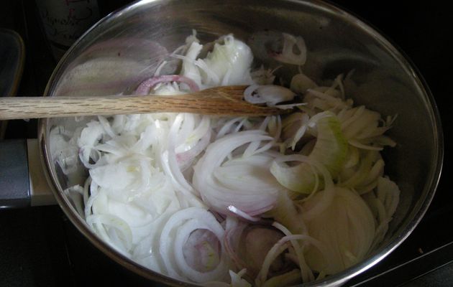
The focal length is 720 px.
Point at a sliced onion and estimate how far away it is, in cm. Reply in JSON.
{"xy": [165, 79], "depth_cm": 42.5}
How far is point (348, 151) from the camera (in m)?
0.402
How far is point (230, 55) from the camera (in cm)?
43.0
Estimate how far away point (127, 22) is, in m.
0.397
